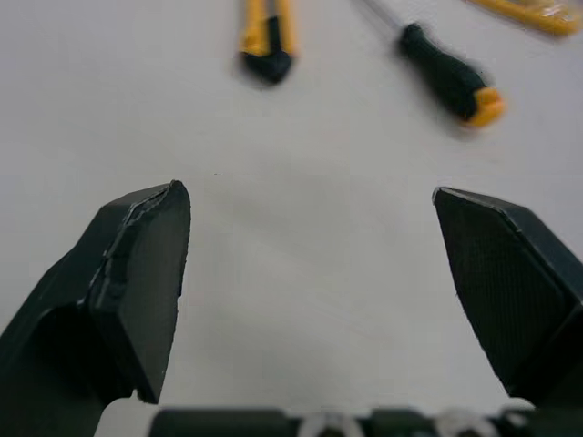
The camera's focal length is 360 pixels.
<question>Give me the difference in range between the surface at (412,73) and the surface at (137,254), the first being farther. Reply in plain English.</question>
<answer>15.4cm farther.</answer>
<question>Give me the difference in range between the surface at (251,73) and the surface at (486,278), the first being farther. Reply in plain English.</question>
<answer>13.0cm farther.</answer>
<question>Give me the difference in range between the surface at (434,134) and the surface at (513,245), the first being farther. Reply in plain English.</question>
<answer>12.5cm farther.</answer>
